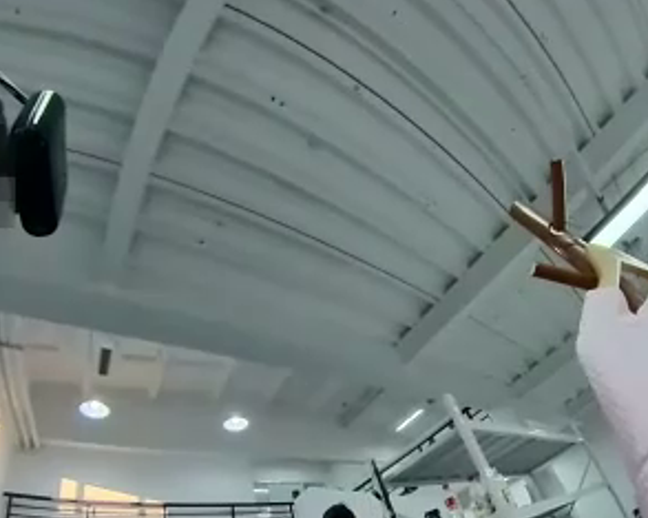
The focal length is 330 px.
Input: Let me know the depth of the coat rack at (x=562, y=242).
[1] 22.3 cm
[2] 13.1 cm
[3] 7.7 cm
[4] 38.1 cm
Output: 4
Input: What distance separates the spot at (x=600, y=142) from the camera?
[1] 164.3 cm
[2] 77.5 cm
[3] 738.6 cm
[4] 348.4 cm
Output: 1
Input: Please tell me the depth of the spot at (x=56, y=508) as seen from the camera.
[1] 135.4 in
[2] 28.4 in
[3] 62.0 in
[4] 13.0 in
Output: 1
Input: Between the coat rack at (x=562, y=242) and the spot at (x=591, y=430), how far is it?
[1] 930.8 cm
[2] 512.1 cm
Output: 2
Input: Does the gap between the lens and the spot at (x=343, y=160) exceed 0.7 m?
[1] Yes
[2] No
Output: 1
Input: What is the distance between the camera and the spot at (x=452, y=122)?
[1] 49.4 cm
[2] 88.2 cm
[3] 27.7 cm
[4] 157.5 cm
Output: 4
